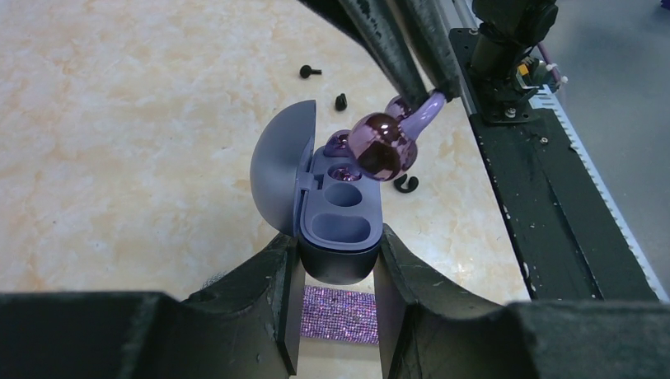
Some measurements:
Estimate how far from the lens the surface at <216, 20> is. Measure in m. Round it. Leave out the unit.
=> 0.55
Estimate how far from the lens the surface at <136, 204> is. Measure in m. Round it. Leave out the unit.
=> 0.37
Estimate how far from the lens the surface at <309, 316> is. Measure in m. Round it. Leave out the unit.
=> 0.28
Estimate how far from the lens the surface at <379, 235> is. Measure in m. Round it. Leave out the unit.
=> 0.11
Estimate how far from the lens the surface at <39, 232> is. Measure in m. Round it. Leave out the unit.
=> 0.35
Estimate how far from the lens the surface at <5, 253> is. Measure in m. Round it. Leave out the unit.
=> 0.33
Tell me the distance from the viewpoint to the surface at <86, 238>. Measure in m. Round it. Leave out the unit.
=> 0.34
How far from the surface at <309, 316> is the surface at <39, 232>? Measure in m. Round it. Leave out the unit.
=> 0.28
